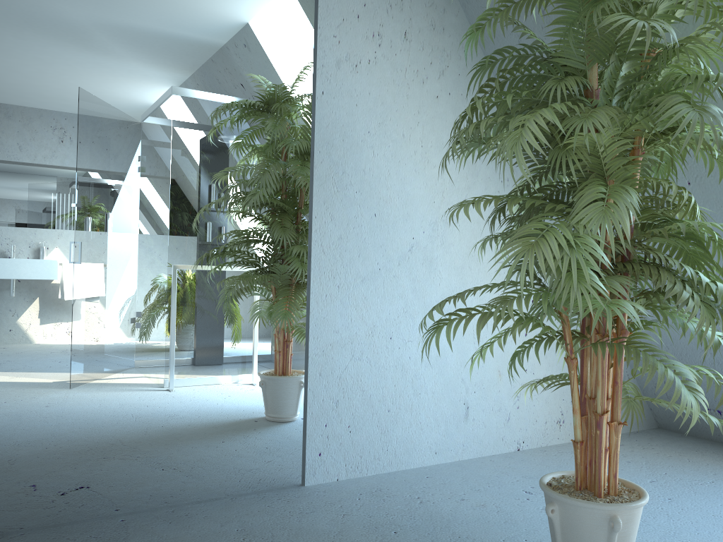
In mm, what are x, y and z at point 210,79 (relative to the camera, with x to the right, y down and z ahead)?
(-541, -688, 2248)

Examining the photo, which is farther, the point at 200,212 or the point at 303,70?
the point at 303,70

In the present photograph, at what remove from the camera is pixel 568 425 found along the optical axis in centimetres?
320

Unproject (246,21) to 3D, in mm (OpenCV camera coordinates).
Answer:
(-424, -922, 2314)

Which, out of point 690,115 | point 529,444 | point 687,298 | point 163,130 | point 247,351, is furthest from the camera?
point 529,444

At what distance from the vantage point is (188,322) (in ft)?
7.27

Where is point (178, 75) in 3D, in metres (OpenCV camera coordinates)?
(-0.64, -0.68, 2.19)

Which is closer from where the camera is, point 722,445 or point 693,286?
point 693,286

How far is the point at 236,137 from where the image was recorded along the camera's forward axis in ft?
7.54

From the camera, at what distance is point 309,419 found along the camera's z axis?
96.2 inches

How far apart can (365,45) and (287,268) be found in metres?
0.97

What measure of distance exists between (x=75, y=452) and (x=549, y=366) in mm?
2166

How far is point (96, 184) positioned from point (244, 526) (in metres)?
1.22

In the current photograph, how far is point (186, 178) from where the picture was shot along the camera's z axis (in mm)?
2205

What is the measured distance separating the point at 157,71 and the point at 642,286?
68.8 inches

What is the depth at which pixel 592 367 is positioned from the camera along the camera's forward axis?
1722 mm

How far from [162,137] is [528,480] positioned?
6.41 feet

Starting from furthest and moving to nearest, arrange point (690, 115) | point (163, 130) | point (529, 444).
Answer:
1. point (529, 444)
2. point (163, 130)
3. point (690, 115)

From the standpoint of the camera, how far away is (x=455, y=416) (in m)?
2.82

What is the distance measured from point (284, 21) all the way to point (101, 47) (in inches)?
27.0

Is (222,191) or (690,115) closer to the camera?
(690,115)

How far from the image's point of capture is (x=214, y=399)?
226 centimetres

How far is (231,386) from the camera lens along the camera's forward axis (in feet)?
7.54
